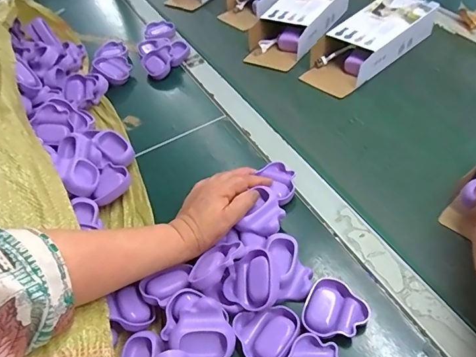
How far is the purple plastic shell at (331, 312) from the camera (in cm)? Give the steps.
Edge pixels: (302, 312), (370, 312)
True span ≈ 7.0 cm
Apparent span = 370 - 302 = 68 px
Focal length ≈ 380 px
Depth = focal length · true span / apparent span = 380 · 7.0 / 68 = 39.1 cm
